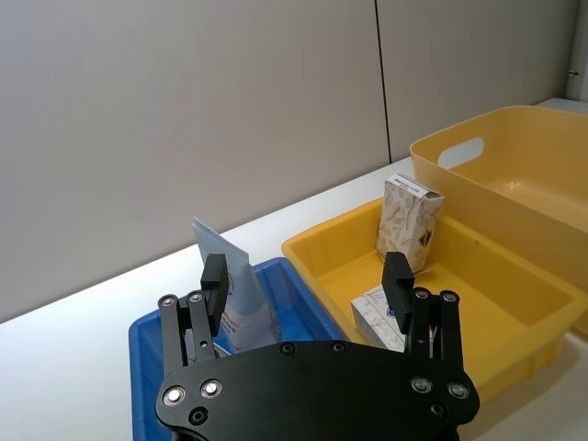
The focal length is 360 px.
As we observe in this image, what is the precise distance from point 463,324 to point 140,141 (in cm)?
45.2

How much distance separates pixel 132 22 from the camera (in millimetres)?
424

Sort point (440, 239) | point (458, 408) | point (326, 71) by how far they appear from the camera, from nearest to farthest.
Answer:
point (458, 408) < point (440, 239) < point (326, 71)

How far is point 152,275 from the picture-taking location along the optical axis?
0.527 m

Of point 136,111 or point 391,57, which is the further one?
point 391,57

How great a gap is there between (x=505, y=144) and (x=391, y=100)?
8.90 inches

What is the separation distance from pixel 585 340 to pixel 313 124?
45.3 centimetres

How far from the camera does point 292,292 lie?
1.290 feet

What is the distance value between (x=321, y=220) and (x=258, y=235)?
103 millimetres

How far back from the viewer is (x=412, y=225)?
0.403m

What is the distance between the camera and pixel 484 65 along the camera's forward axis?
0.728 meters

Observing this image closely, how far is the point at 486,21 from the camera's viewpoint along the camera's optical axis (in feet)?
2.225

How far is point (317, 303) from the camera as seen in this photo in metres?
0.343

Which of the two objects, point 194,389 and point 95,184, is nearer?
point 194,389

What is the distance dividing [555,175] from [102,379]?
60.0 centimetres

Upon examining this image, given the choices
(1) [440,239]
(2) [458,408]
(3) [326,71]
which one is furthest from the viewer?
(3) [326,71]

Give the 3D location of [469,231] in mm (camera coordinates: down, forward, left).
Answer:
(11, 382, -187)

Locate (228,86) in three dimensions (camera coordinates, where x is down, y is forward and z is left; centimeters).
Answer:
(-19.0, 50.8, 9.1)

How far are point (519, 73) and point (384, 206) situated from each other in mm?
606

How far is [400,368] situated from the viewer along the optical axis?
11.2 centimetres

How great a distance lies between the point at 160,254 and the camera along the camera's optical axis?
57.2 centimetres

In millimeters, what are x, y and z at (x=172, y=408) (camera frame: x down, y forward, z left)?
(53, 103, 35)

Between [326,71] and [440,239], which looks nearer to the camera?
[440,239]
